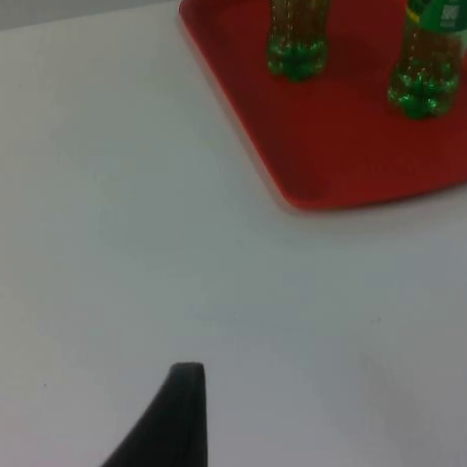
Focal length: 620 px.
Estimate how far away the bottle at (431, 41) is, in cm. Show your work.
True size ≈ 5.3 cm
Opposite edges: (403, 35), (465, 50)
Size in pixels = √((465 - 403)² + (50 - 35)²) = 64 px
Depth = focal length × true size / size in pixels = 620 × 5.3 / 64 = 51.3 cm
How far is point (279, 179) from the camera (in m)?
0.529
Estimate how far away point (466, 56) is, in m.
0.634
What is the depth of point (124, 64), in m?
0.657
